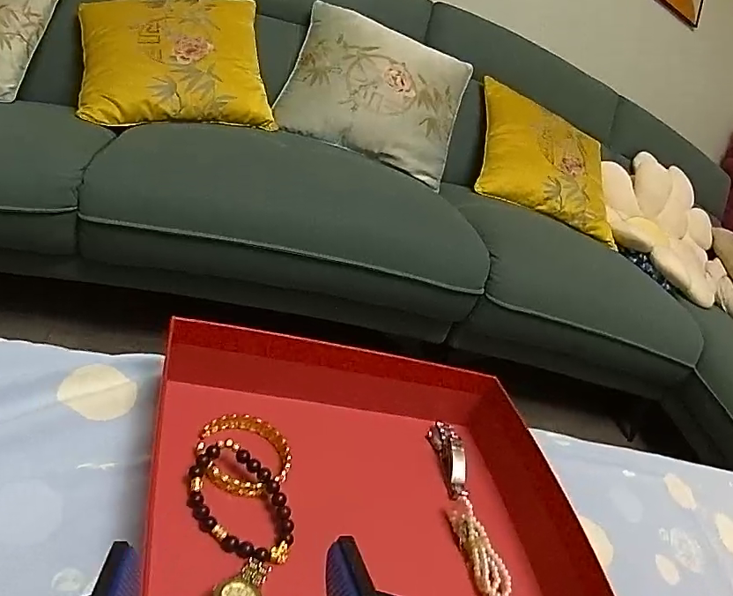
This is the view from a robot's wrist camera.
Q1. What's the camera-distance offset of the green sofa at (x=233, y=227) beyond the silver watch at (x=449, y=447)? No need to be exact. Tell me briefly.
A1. 18 in farther.

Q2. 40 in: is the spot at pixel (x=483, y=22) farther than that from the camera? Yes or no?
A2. yes

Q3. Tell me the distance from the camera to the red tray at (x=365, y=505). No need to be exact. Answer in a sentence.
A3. It's about 12 in away.

